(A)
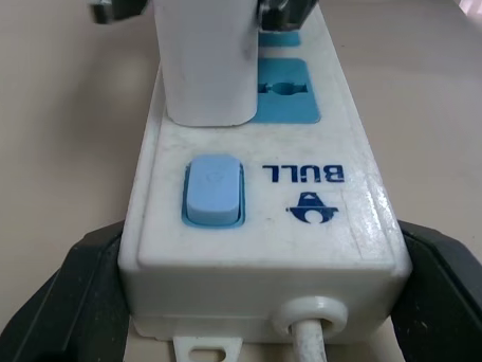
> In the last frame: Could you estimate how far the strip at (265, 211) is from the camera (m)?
Around 0.088 metres.
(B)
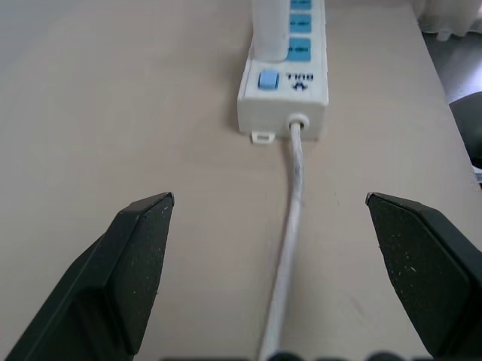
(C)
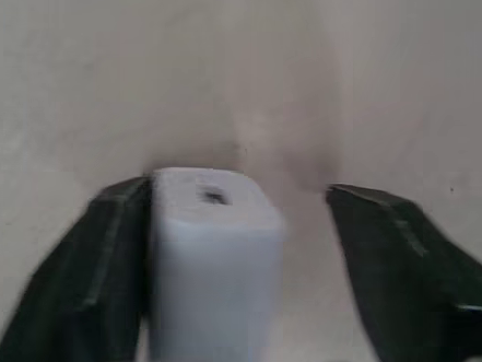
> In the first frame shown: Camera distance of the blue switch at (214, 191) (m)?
Depth: 0.087 metres.
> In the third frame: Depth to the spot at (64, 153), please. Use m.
It's 0.100 metres away.
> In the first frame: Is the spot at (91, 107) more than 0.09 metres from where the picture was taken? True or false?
true
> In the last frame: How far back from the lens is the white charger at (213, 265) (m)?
Estimated at 0.082 metres.
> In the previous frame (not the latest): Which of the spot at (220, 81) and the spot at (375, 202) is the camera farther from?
That would be the spot at (220, 81).
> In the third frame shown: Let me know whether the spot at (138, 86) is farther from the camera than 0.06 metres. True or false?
true
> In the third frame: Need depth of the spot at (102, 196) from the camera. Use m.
About 0.081 metres.
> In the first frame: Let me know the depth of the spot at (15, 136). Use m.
Roughly 0.146 metres.
